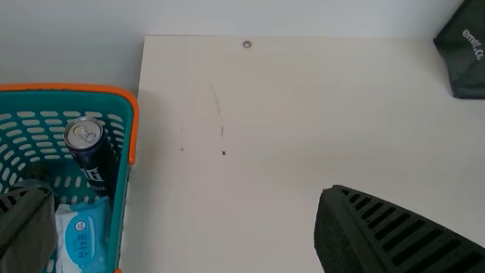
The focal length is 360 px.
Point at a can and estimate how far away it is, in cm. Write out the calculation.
Pixel: (85, 136)
Opposite edges: (79, 167), (113, 150)
Size in the image = √((113 - 79)² + (167 - 150)²) = 38 px
Actual size ≈ 5.4 cm
Distance from the camera = focal length × actual size / size in the image = 360 × 5.4 / 38 = 51.2 cm
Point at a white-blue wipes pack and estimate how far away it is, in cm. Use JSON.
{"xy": [82, 223], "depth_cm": 54.4}
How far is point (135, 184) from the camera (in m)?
0.48
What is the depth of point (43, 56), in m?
0.64
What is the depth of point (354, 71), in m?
0.57
